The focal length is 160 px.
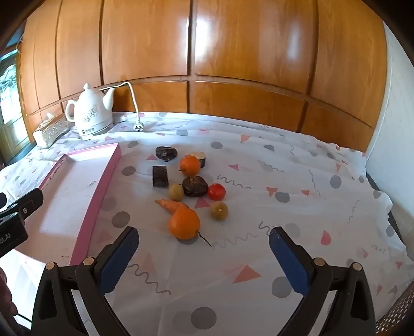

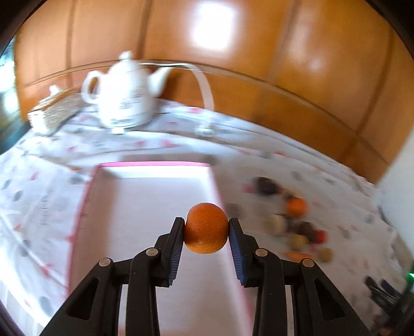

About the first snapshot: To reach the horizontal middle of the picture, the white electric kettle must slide right.
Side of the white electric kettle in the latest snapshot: left.
